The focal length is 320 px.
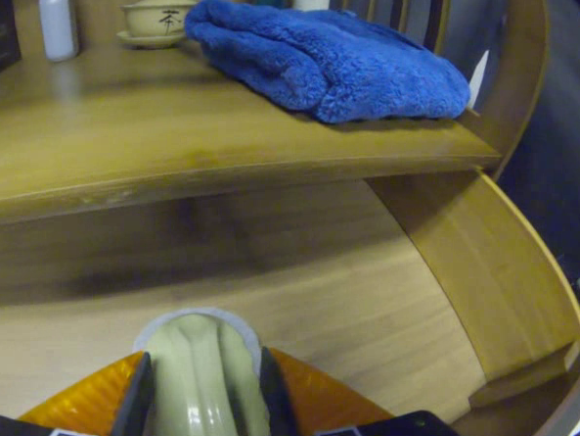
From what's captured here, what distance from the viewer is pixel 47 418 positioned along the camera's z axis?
0.186ft

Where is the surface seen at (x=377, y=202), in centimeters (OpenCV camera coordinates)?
(8.7, -1.8, 30.9)

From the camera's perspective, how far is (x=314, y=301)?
8.29 inches

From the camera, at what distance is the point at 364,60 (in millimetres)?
135

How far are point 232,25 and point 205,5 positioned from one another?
0.05 meters

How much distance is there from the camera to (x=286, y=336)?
0.612 ft

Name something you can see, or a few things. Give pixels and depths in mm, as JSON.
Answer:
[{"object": "folded blue towel", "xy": [330, 63], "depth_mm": 131}, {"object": "lidded tea bowl", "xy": [156, 18], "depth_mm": 221}, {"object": "open drawer", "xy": [17, 331], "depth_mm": 134}, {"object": "pale green cup", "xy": [202, 401], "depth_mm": 104}, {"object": "countertop", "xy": [85, 145], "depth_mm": 111}]

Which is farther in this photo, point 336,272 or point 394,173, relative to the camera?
point 336,272

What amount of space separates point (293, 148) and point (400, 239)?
7.17 inches

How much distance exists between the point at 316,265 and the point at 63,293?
180 millimetres

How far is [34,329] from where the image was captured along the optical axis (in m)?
0.14

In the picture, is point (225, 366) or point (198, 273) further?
point (198, 273)

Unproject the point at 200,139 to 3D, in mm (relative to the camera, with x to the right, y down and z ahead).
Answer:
(-36, -38, 127)

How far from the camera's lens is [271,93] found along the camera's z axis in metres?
0.16

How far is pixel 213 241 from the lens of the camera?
228mm

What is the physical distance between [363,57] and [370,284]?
0.573 ft

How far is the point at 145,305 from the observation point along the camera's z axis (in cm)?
17.7

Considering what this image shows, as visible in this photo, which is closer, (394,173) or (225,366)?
(225,366)
